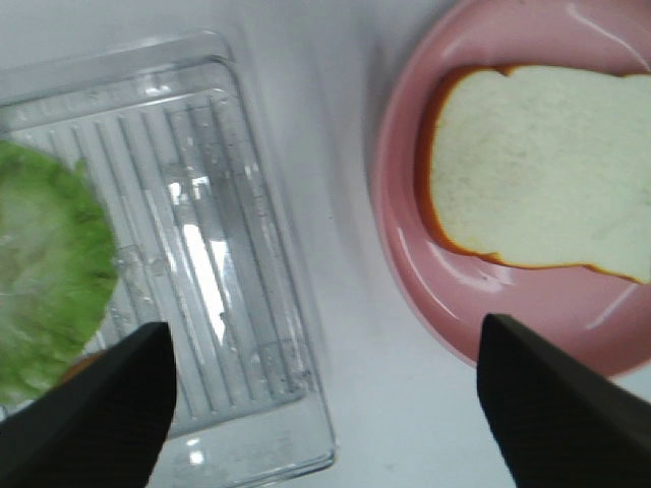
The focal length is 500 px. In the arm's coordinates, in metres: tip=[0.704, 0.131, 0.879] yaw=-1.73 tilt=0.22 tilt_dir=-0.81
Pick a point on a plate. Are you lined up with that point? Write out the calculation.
Plate: at (593, 314)
Where the gripper would land: (280, 230)
Offset right in the image: about 0.179 m
Offset up in the image: about -0.049 m
Image right, in the arm's axes = (cos(yaw), sin(yaw)) = (cos(-1.73), sin(-1.73)) = (-0.159, -0.987)
Image up, in the arm's axes = (-sin(yaw), cos(yaw)) = (0.987, -0.159)
Move = offset right * image right + offset up * image up = 0.179 * (-0.159, -0.987) + (-0.049) * (0.987, -0.159) = (-0.077, -0.169) m
Goal = tip + move = (0.704, 0.131) + (-0.077, -0.169) = (0.627, -0.038) m
Distance to move = sqrt((-0.077)^2 + (-0.169)^2) = 0.186 m
Lined up (within 0.02 m)? 0.186 >= 0.02, so no
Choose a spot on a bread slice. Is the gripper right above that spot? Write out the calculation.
Bread slice: at (534, 172)
Where the gripper would land: (280, 230)
Offset right in the image: about 0.124 m
Offset up in the image: about 0.033 m
Image right, in the arm's axes = (cos(yaw), sin(yaw)) = (cos(-1.73), sin(-1.73)) = (-0.159, -0.987)
Image up, in the arm's axes = (-sin(yaw), cos(yaw)) = (0.987, -0.159)
Move = offset right * image right + offset up * image up = 0.124 * (-0.159, -0.987) + 0.033 * (0.987, -0.159) = (0.013, -0.128) m
Goal = tip + move = (0.704, 0.131) + (0.013, -0.128) = (0.717, 0.003) m
Distance to move = sqrt(0.013^2 + (-0.128)^2) = 0.129 m
Lined up (within 0.02 m)? 0.129 >= 0.02, so no
